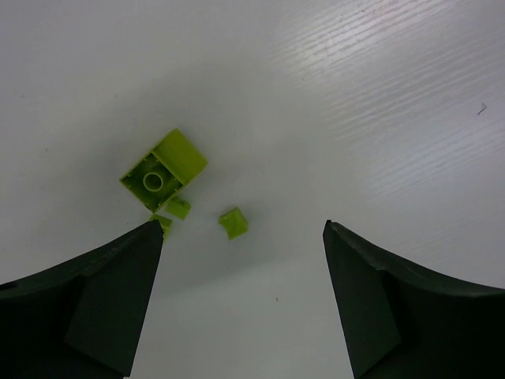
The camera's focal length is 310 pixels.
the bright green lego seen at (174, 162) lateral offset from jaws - 44 mm left
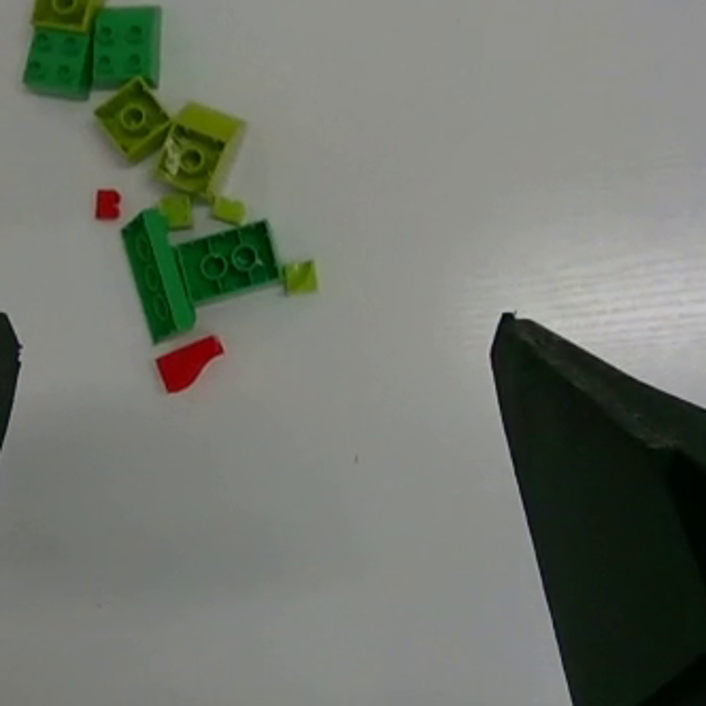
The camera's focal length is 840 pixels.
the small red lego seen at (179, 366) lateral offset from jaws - 47 mm left
